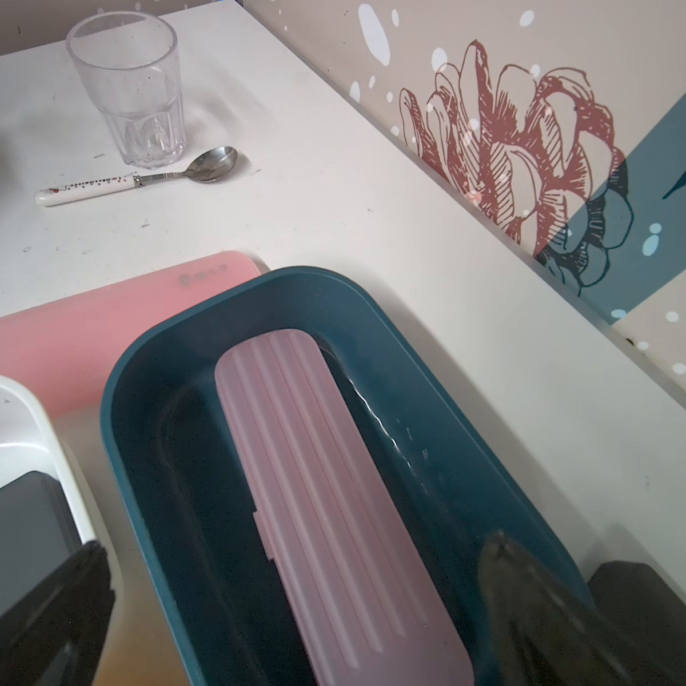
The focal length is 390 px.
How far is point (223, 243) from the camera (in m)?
0.33
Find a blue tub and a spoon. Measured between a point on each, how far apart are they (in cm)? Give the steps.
Blue tub: pixel (459, 498), depth: about 22.8 cm
Spoon: pixel (215, 163), depth: about 35.7 cm
Gap in the image plane: about 29.5 cm
Depth gap = 35.7 - 22.8 = 12.9 cm
Distance = sqrt(gap in the image plane^2 + depth gap^2) = sqrt(29.5^2 + 12.9^2) = 32.2 cm
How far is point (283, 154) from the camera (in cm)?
39.3
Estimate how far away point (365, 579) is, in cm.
20.3
